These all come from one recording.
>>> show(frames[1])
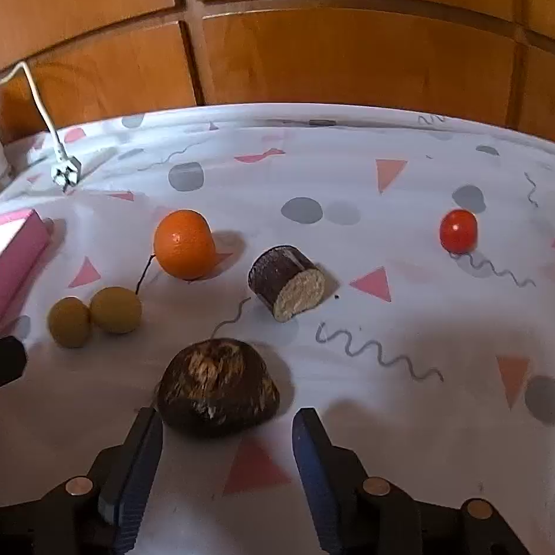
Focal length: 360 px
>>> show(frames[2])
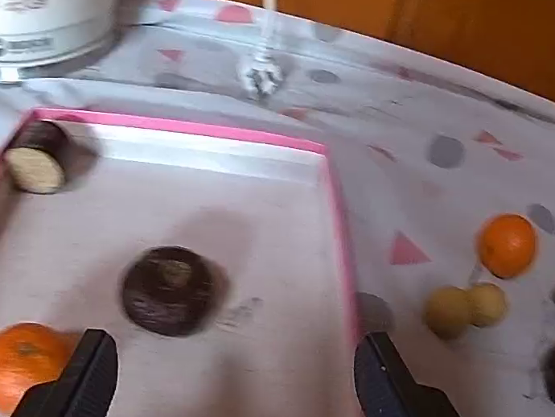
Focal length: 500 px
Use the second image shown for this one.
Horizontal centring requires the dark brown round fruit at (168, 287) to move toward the right.
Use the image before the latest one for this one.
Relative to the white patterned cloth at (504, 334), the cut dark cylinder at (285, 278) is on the left in the image.
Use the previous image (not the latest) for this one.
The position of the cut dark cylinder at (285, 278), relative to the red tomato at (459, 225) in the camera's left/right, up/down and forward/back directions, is 0.122 meters to the left, 0.041 meters down and 0.023 meters back.
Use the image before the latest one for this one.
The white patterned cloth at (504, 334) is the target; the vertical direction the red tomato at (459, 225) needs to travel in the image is down.
